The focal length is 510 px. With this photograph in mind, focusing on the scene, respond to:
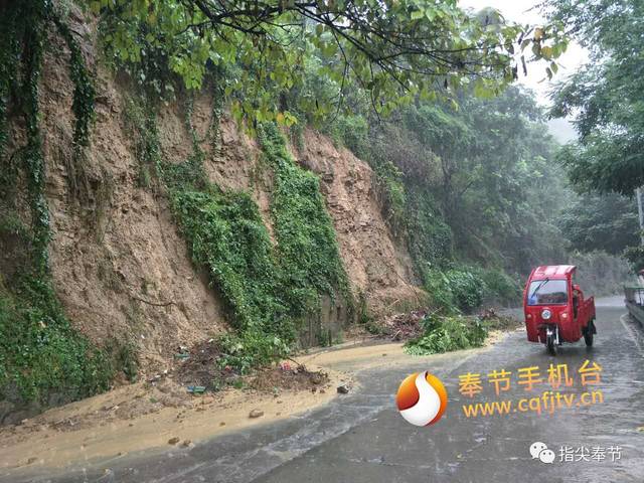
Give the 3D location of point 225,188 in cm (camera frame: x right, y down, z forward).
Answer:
(-279, -153, 1481)

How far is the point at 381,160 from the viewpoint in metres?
24.2

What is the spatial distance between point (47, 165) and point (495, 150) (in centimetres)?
2966

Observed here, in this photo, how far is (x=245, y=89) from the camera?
761 centimetres

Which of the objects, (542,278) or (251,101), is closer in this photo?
(251,101)

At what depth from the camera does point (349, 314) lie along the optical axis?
1712 cm

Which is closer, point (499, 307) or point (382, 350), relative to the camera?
point (382, 350)

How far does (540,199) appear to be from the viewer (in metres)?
46.2

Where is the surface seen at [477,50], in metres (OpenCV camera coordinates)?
(1.71, -2.10, 5.62)

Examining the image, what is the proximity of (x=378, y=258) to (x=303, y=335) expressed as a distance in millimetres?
7328

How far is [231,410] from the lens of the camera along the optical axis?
759 centimetres

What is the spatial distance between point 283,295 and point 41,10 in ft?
28.3

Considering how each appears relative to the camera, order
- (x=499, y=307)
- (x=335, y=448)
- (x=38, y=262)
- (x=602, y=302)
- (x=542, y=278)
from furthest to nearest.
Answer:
1. (x=602, y=302)
2. (x=499, y=307)
3. (x=542, y=278)
4. (x=38, y=262)
5. (x=335, y=448)

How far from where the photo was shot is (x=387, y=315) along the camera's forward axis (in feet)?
61.2

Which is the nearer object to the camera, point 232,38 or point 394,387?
point 232,38

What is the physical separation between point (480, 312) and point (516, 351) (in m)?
14.8

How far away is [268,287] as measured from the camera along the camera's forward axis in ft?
45.5

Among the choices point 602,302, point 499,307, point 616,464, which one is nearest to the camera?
point 616,464

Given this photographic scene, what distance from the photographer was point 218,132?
50.7 feet

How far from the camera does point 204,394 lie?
27.1ft

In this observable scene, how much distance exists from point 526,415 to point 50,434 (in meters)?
6.09

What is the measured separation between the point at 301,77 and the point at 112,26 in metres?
2.83

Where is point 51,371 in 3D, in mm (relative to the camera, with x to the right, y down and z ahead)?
(-3890, 1876, 7352)
